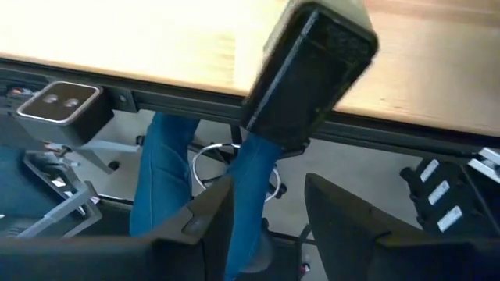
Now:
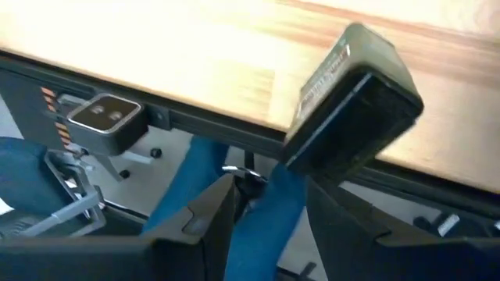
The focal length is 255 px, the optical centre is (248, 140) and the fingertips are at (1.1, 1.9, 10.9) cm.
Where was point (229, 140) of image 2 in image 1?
[198, 114]
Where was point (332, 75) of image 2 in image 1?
[283, 22]
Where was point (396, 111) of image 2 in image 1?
[349, 51]
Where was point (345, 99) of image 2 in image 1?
[295, 45]
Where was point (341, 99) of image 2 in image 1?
[291, 45]
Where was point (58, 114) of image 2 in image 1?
[8, 109]
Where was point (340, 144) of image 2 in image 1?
[297, 97]
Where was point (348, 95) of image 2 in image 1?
[297, 40]
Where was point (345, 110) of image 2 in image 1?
[298, 57]
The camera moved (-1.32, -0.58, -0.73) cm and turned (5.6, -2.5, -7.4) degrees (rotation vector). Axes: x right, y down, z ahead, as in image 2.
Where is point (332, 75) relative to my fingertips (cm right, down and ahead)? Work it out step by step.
Same point in image 1: (283, 22)
Lens distortion: small
Corrected for the turn = (283, 22) rotated by (-5.6, 2.5, 7.4) degrees = (306, 56)
Shift in x = 306 - 332 = -26 px
Pixels from centre = 306 - 248 = 58 px
Depth = (focal length * move right - pixels from centre * move ahead) / shift = (255 * (-1.32) - 58 * (-0.73)) / (-26) = (-336.6 - (-42.34)) / (-26) = -294.26 / (-26) = 11.3 cm
Right of the camera = (x - centre x) * depth / focal length = (332 - 248) * 11.3 / 255 = 3.7 cm
Down from the camera = (y - centre y) * depth / focal length = (75 - 140) * 11.3 / 255 = -2.9 cm
From the fingertips = (right, down, depth) - fingertips = (3.7, -2.9, 11.3) - (1.1, 1.9, 10.9) = (2.6, -4.8, 0.4) cm
Would the fingertips close on that exact spot? no
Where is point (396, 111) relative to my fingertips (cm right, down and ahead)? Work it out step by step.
Same point in image 1: (349, 51)
Lens distortion: small
Corrected for the turn = (349, 51) rotated by (-5.6, 2.5, 7.4) degrees = (368, 91)
Shift in x = 368 - 396 = -28 px
Pixels from centre = 368 - 248 = 120 px
Depth = (focal length * move right - pixels from centre * move ahead) / shift = (255 * (-1.32) - 120 * (-0.73)) / (-28) = (-336.6 - (-87.6)) / (-28) = -249 / (-28) = 8.9 cm
Right of the camera = (x - centre x) * depth / focal length = (396 - 248) * 8.9 / 255 = 5.2 cm
Down from the camera = (y - centre y) * depth / focal length = (111 - 140) * 8.9 / 255 = -1.0 cm
From the fingertips = (right, down, depth) - fingertips = (5.2, -1.0, 8.9) - (1.1, 1.9, 10.9) = (4.1, -2.9, -2.0) cm
Would the fingertips close on that exact spot? no
